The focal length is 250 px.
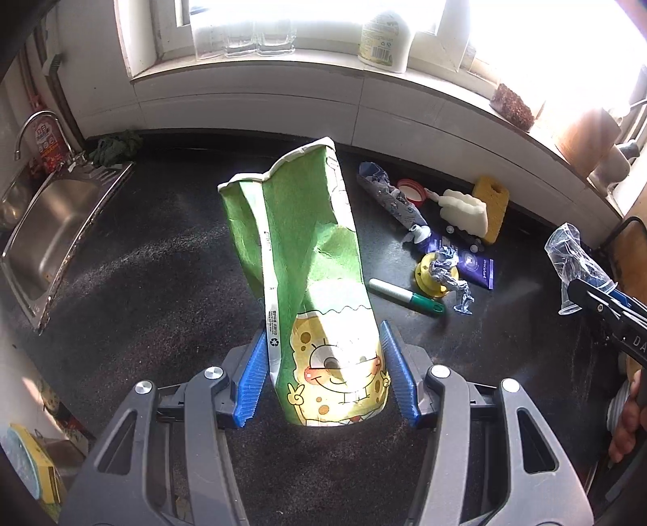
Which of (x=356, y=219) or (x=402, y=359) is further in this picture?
(x=356, y=219)

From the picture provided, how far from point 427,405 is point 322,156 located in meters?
0.114

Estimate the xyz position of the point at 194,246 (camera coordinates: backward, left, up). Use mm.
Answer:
(-300, 174, 21)

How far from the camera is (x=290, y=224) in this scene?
12.2 cm

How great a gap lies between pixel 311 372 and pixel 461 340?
0.828 ft

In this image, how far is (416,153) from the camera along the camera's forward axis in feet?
1.146

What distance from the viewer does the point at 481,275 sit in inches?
12.11

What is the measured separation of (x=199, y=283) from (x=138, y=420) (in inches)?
9.87

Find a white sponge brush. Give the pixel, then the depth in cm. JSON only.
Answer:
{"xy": [465, 210], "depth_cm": 29.0}

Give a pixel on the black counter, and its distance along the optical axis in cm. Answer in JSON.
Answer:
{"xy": [153, 283], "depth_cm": 26.7}

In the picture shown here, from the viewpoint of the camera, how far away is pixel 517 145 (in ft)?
0.869

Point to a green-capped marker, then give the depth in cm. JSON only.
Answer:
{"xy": [404, 297], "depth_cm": 27.8}

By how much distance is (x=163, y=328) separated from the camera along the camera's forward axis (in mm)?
241

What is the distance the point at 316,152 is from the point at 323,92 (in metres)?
0.260

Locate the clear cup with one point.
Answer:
[565,251]

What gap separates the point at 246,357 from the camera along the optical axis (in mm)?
86

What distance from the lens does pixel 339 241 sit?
4.30 inches

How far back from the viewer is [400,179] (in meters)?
0.380

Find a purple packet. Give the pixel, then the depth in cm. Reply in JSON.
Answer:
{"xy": [474, 265], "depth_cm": 31.2}

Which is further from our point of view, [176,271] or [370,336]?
[176,271]

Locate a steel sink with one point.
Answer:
(53, 226)

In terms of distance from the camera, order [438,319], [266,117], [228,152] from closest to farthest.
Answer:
1. [438,319]
2. [266,117]
3. [228,152]

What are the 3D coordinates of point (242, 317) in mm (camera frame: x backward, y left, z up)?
(-261, 91, -61)
